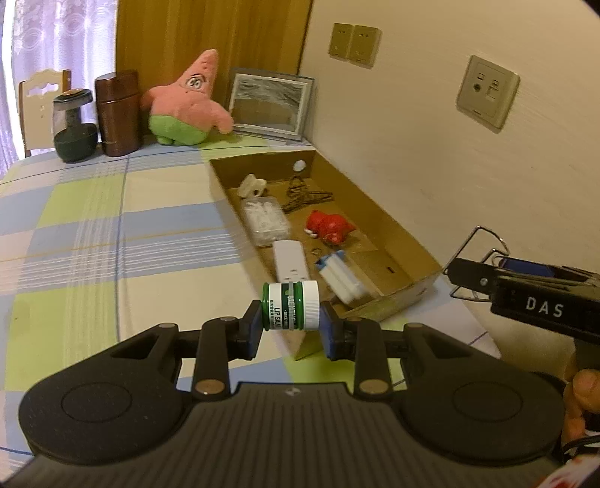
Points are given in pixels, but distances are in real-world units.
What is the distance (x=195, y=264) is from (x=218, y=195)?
0.115 metres

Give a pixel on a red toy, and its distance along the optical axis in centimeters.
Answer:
(330,227), 39.8 centimeters

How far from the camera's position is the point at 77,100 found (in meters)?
0.428

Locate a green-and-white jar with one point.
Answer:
[291,306]

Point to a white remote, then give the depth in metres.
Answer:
[291, 261], 0.357 metres

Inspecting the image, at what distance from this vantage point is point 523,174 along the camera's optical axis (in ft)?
0.847

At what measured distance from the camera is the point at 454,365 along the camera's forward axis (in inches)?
2.43

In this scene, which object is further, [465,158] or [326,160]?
[326,160]

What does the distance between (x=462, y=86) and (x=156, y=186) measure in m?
0.540

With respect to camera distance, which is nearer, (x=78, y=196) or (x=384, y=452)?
(x=384, y=452)

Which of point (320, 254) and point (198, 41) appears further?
point (198, 41)

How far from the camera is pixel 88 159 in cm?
51.9

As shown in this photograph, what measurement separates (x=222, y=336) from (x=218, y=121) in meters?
0.609

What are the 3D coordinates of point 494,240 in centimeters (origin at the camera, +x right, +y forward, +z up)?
(28.2, 31.6, -0.4)

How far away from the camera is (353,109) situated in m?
0.545

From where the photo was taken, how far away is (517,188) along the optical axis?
10.67 inches

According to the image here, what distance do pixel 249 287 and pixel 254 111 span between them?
0.506 m

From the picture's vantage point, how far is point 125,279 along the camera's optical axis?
0.315 m

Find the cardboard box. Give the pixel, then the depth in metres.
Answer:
(398, 232), 0.386 metres

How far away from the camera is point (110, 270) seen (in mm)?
320

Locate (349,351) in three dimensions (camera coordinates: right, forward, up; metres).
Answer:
(0.022, 0.099, -0.043)
